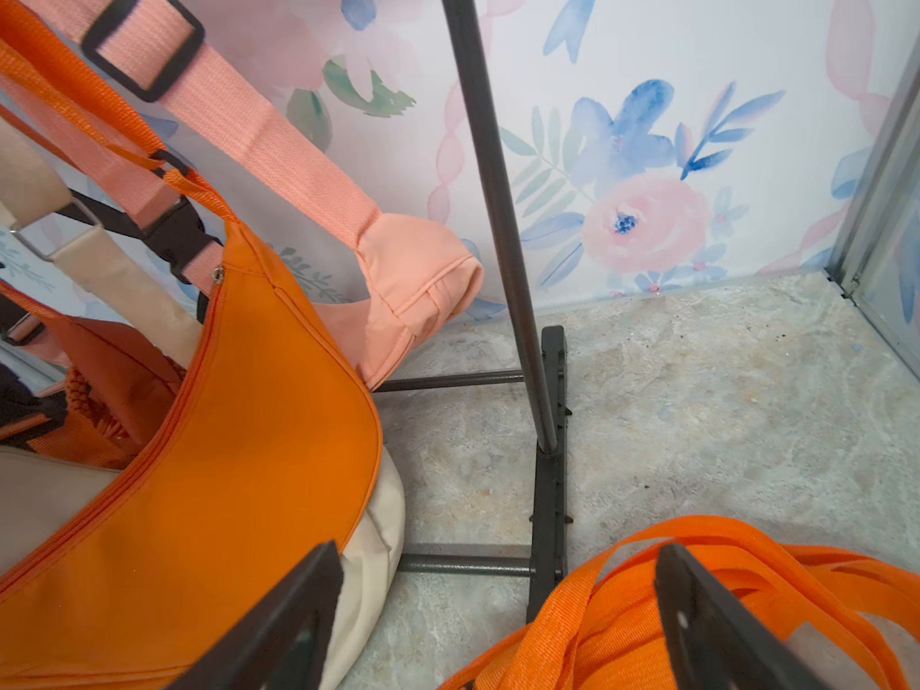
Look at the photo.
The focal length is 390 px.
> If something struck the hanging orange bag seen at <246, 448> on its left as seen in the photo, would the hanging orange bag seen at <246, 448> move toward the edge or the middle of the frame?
The middle.
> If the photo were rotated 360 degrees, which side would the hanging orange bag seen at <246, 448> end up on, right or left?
Left.
